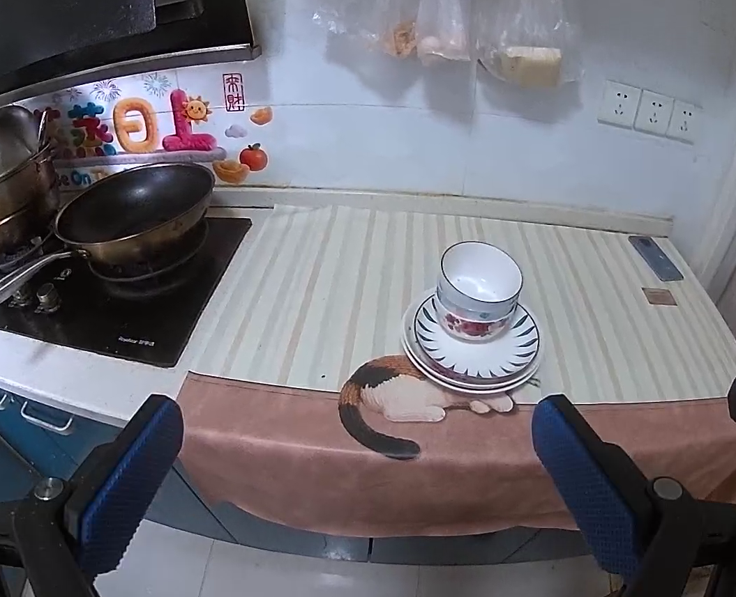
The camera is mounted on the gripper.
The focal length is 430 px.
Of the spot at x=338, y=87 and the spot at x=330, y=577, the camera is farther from the spot at x=330, y=577.
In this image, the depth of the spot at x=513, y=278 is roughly 57.6 cm.
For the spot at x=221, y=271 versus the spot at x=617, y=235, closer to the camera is the spot at x=221, y=271.
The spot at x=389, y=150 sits 84.8 cm from the camera.
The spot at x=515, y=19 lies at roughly 57.5 cm from the camera.
